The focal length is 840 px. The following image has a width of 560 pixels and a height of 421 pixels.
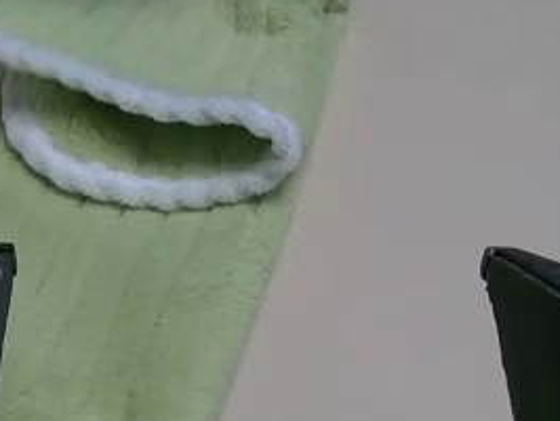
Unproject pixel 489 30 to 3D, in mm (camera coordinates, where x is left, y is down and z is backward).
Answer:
(-84, -73, -348)

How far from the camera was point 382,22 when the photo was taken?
35.0cm

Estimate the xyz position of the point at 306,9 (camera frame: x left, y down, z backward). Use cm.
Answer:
(-1.0, -7.8, -32.4)

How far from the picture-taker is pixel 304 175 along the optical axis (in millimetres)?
273

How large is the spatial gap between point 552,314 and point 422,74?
0.22m

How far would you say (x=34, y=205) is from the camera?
24.7 centimetres

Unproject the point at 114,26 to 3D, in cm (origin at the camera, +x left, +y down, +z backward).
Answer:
(5.9, -6.6, -29.1)

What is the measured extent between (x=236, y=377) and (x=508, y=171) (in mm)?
121

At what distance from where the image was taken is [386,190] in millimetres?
271

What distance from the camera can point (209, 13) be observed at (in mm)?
308

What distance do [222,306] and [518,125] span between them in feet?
0.44

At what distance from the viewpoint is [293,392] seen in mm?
214

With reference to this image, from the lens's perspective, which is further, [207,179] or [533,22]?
[533,22]

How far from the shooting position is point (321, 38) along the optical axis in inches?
12.70

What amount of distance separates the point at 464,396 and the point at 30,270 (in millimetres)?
119

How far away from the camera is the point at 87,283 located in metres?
0.23

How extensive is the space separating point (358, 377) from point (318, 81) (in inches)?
4.94

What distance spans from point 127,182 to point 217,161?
30mm

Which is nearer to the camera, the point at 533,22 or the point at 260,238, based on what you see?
the point at 260,238

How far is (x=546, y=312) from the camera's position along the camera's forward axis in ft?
0.36
